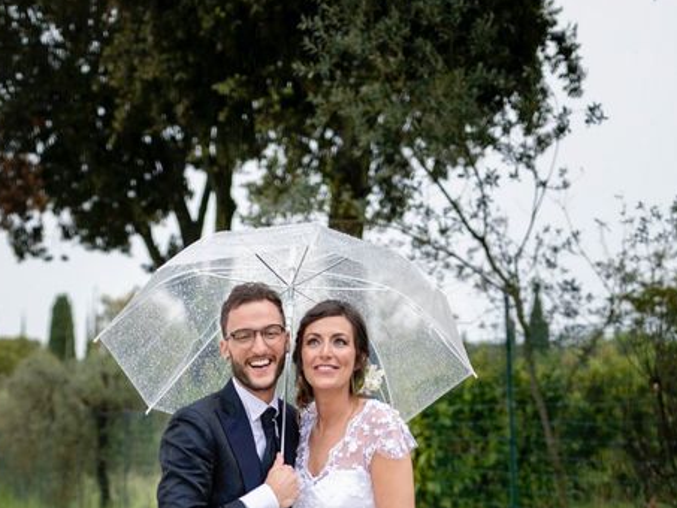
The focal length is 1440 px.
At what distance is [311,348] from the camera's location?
15.7 feet

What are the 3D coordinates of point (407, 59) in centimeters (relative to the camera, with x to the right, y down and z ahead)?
(61, -172, 1272)

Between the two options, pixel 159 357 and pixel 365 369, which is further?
pixel 159 357

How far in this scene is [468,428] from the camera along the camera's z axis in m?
12.0

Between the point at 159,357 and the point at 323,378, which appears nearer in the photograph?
the point at 323,378

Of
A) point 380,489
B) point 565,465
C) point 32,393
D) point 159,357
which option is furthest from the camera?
point 32,393

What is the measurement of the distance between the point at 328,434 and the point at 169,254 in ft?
61.9

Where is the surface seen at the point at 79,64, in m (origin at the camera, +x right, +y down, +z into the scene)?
(-3.95, -2.88, 22.01)

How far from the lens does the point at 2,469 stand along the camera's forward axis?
1225 inches

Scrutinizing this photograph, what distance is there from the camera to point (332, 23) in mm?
12889

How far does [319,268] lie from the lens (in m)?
5.43

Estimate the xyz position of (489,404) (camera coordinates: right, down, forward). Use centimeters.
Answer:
(125, 124, 1185)

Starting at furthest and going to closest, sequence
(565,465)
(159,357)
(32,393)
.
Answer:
(32,393), (565,465), (159,357)

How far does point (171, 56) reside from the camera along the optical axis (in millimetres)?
16694

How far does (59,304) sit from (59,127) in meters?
43.6

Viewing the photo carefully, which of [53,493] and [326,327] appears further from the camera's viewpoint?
[53,493]

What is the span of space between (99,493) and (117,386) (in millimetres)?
1804

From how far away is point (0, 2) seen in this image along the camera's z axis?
21.6 metres

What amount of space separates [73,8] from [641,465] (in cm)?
1423

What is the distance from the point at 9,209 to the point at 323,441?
63.8 ft

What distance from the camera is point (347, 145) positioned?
14.9 m

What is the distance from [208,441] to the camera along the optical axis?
15.1 feet

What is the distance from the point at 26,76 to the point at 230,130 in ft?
18.0
